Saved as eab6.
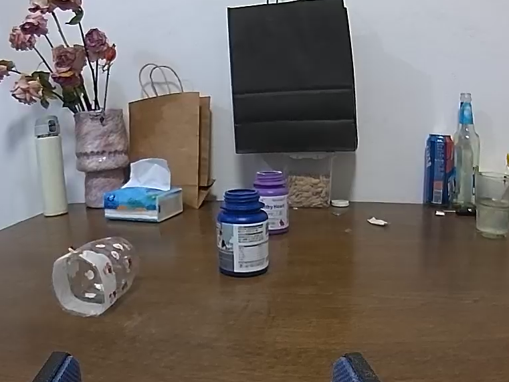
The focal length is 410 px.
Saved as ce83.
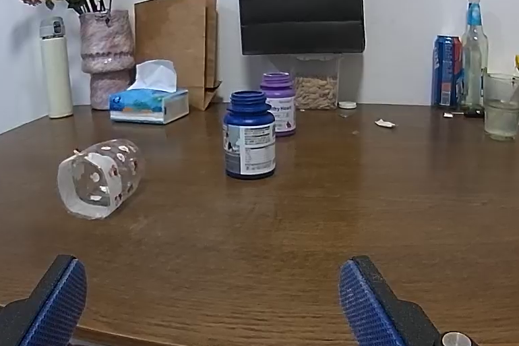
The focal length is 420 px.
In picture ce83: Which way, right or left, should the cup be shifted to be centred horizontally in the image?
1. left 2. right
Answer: 1.
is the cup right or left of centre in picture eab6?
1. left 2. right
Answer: 2.
